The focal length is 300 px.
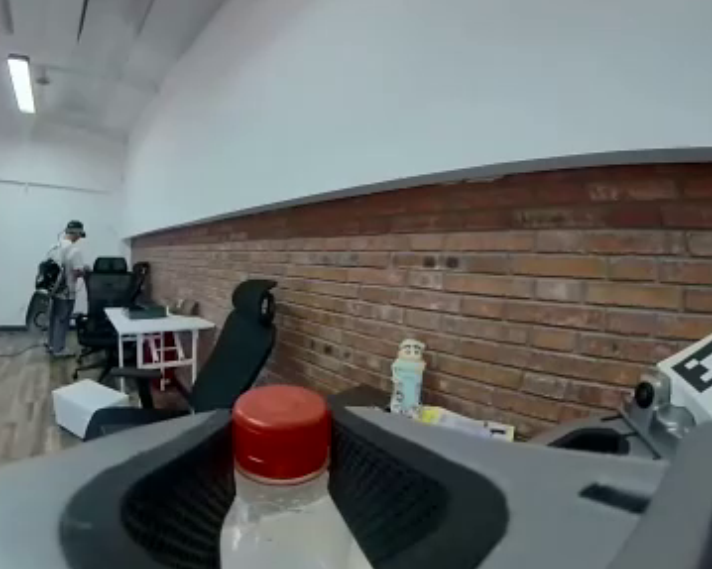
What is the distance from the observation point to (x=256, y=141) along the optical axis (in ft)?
4.103

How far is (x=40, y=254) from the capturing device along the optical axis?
2620 mm

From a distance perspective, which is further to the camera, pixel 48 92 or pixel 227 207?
pixel 48 92

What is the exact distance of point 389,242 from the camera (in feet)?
3.353

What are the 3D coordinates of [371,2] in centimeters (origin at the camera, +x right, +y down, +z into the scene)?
(11.9, -98.2, 83.1)

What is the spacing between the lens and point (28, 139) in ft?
7.397

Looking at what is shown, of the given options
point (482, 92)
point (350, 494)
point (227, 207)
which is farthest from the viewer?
point (227, 207)

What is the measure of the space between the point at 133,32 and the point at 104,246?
120.07 inches

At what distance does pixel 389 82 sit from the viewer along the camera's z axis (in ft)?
2.721

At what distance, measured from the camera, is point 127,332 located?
135.9 cm

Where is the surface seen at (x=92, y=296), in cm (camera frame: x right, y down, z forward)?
(-246.4, 15.6, 213.8)

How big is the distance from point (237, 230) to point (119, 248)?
342.1 cm

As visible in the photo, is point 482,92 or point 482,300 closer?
point 482,92

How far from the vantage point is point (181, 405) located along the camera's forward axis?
6.576ft

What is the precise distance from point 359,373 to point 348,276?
0.361m

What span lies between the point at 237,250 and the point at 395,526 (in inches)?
67.65

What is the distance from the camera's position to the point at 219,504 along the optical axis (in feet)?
0.256

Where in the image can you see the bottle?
[280,556]

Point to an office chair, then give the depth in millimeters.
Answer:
(231, 343), 1199 millimeters
